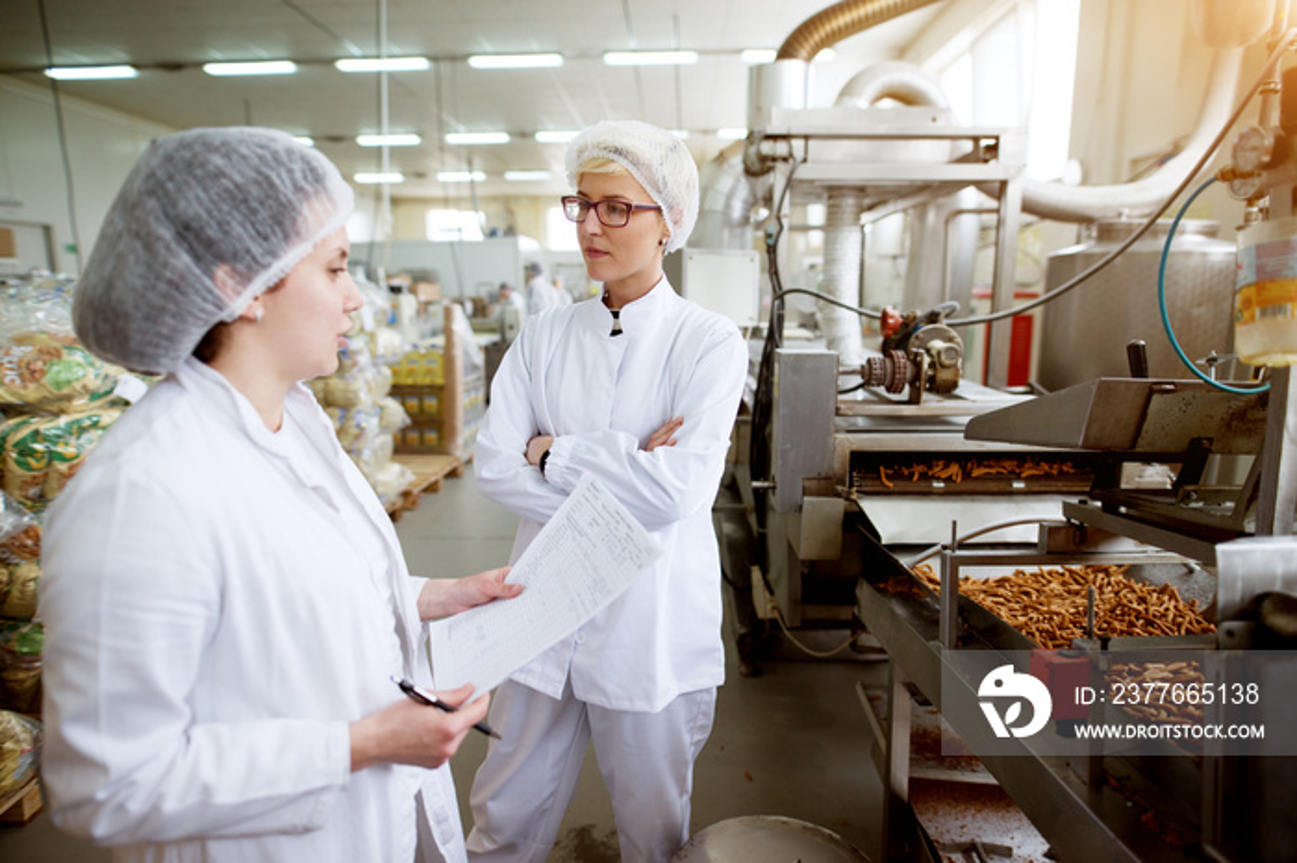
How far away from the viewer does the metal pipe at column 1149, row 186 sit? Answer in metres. 2.73 meters
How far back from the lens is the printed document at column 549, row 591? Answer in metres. 1.00 meters
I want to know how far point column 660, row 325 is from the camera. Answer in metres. 1.39 meters
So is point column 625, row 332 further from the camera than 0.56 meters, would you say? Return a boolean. True
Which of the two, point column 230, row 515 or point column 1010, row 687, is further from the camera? Point column 1010, row 687
